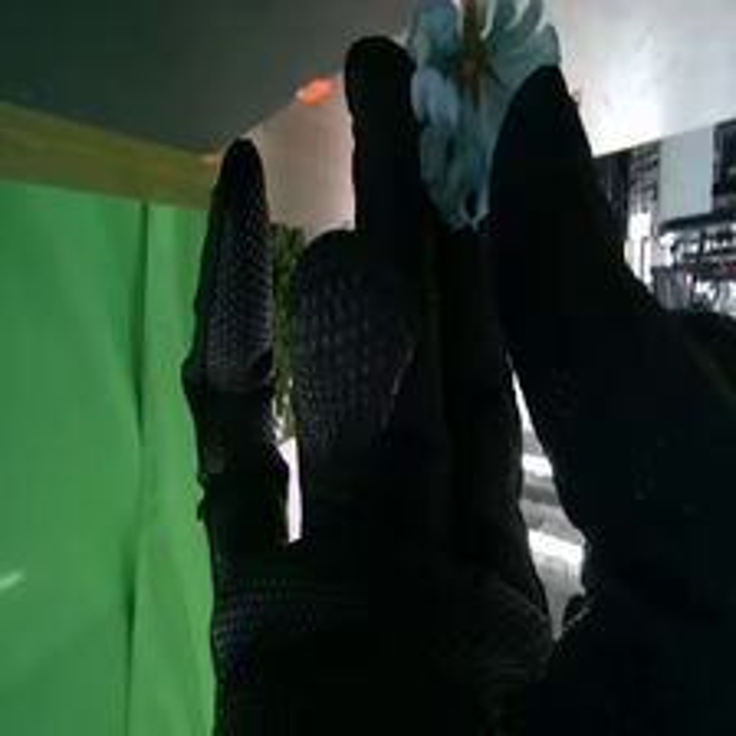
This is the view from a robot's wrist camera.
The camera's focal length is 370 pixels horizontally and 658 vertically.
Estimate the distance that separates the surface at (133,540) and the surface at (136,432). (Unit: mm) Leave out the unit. 154
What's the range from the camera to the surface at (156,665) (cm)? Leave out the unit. 95.8
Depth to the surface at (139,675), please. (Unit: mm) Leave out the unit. 936
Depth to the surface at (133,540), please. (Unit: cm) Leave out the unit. 91.7
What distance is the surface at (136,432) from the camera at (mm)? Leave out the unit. 908
